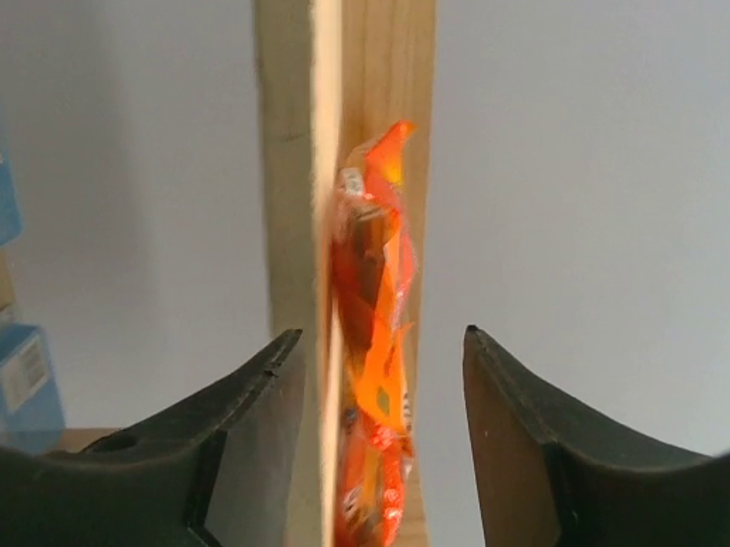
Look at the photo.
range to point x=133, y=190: 50.1 cm.
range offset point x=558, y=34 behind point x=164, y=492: 40.4 cm.
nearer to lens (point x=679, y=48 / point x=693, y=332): Point x=679, y=48.
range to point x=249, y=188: 50.6 cm.
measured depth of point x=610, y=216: 51.4 cm.
